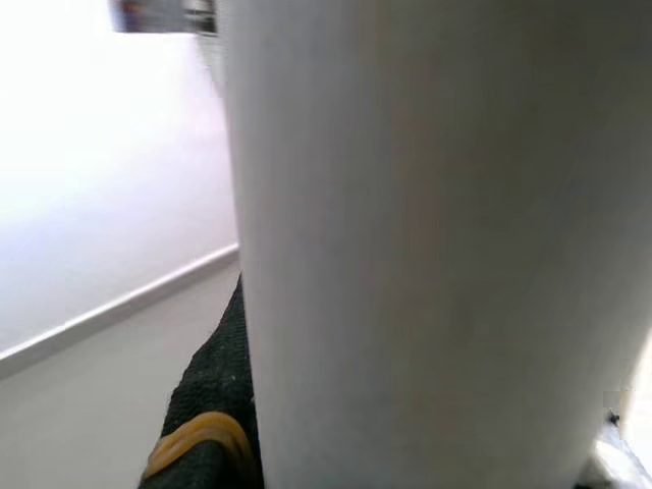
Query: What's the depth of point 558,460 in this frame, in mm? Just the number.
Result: 60
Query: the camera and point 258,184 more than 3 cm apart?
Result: yes
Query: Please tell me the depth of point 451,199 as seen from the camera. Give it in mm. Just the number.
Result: 43
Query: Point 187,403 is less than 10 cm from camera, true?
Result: yes
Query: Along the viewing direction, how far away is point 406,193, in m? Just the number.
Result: 0.043
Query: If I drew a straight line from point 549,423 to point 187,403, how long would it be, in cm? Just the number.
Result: 5.4
